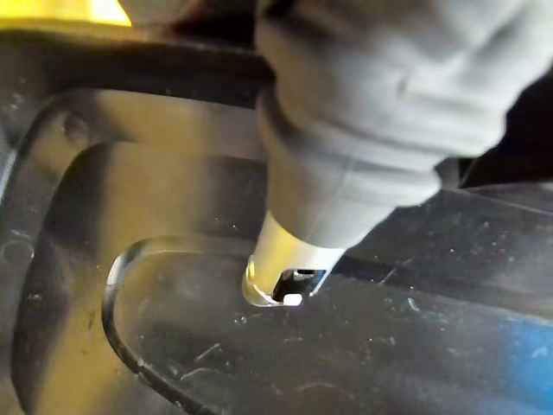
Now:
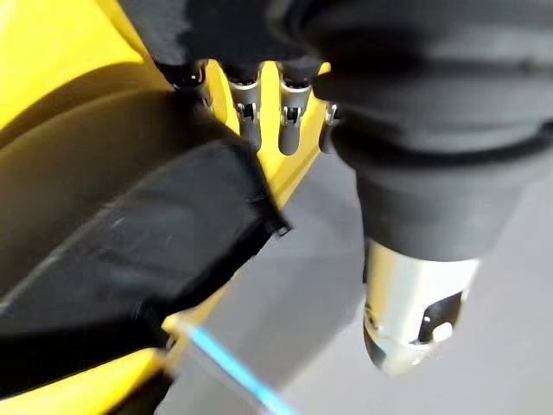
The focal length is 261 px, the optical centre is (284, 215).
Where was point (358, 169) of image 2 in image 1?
on the gripper
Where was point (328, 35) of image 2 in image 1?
on the gripper
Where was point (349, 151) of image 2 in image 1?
on the gripper
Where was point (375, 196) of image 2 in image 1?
on the gripper
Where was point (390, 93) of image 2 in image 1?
on the gripper
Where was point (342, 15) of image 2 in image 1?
on the gripper
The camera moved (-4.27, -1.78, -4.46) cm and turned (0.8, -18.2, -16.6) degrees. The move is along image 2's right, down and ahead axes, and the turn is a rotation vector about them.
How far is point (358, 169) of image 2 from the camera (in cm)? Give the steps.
In image 1: it moves with the camera, so can't triangulate
Depth ≈ 6.2 cm
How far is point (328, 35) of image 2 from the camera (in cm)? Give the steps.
In image 1: it moves with the camera, so can't triangulate
Depth ≈ 5.2 cm
